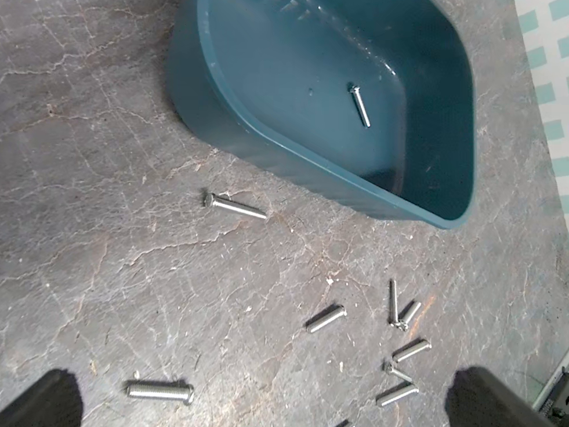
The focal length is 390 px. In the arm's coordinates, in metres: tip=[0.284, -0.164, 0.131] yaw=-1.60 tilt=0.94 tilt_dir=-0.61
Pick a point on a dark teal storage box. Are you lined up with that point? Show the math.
Dark teal storage box: pixel (307, 15)
Spot straight below the gripper: (114, 344)
Error right in the image ≈ 0.121 m
Error up in the image ≈ 0.212 m
Image right, in the arm's axes = (cos(yaw), sin(yaw)) = (cos(-1.60), sin(-1.60)) = (-0.029, -1.000)
Image up, in the arm's axes = (-sin(yaw), cos(yaw)) = (1.000, -0.029)
Move = error right × image right + error up × image up = 0.121 × (-0.029, -1.000) + 0.212 × (1.000, -0.029) = (0.208, -0.127) m
Target = tip + move = (0.284, -0.164) + (0.208, -0.127) = (0.492, -0.291) m
Distance to move = √(0.208² + (-0.127)²) = 0.244 m
Lined up (within 0.02 m)? 0.244 ≥ 0.02, so no
